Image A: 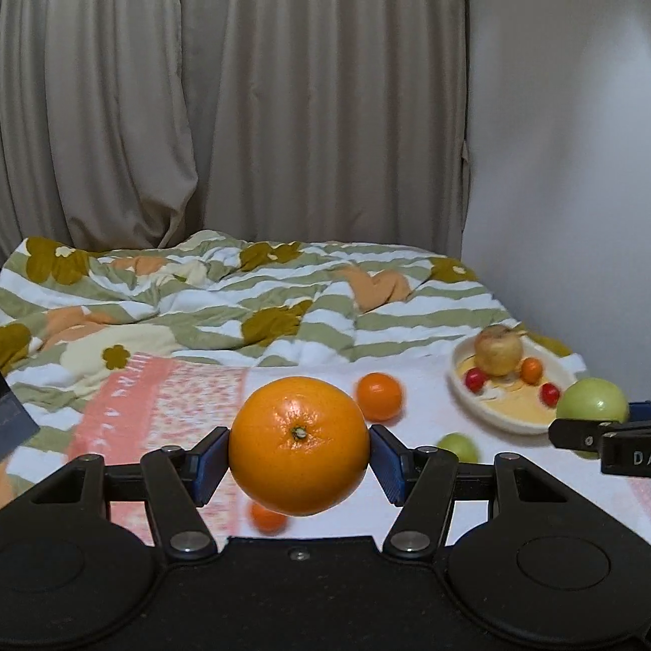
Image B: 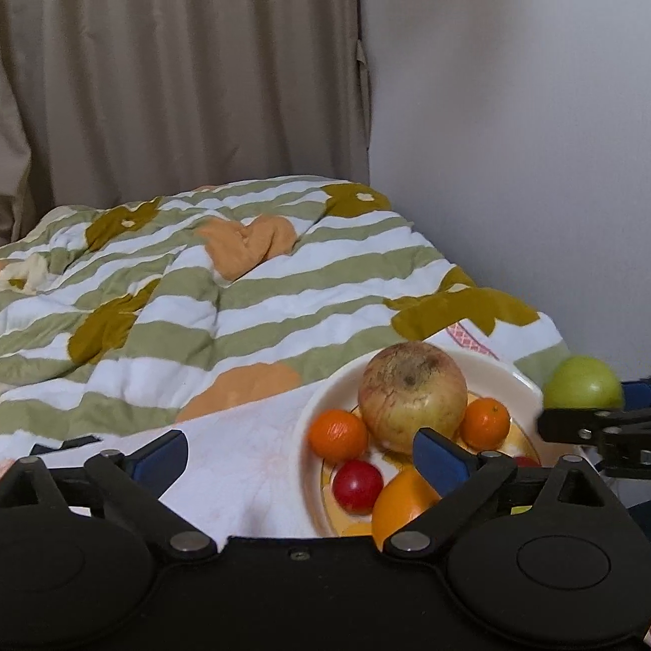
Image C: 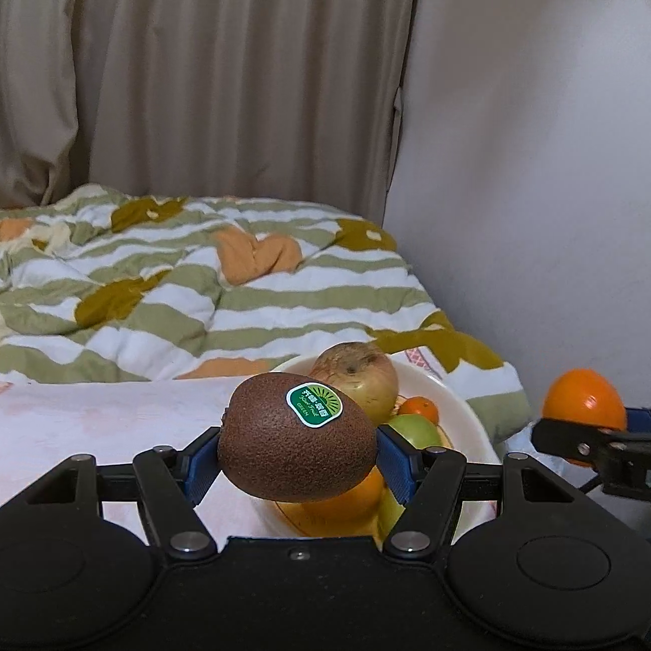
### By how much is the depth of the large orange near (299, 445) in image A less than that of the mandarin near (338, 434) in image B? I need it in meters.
0.093 metres

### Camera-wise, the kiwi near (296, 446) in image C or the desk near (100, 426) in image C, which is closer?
the kiwi

